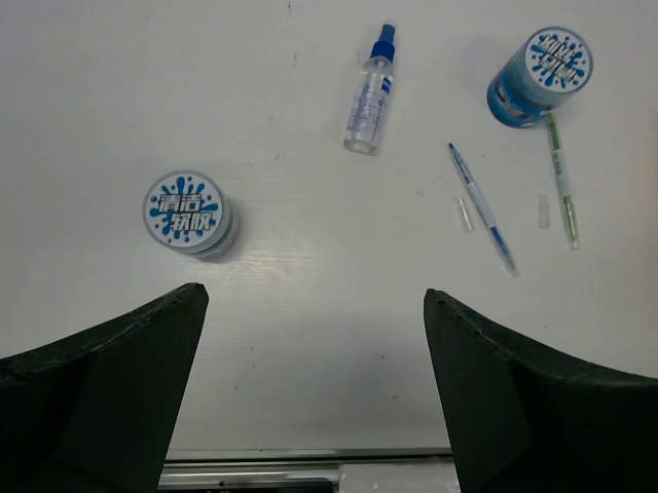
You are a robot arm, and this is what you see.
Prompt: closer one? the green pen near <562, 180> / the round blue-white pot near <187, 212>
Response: The round blue-white pot sits closer.

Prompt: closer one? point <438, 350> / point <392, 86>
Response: Point <438, 350> sits closer.

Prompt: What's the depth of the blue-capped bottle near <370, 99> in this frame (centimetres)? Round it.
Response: The camera is 37cm from the blue-capped bottle near <370, 99>.

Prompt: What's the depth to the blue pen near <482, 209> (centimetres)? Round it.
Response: The blue pen near <482, 209> sits about 39cm away.

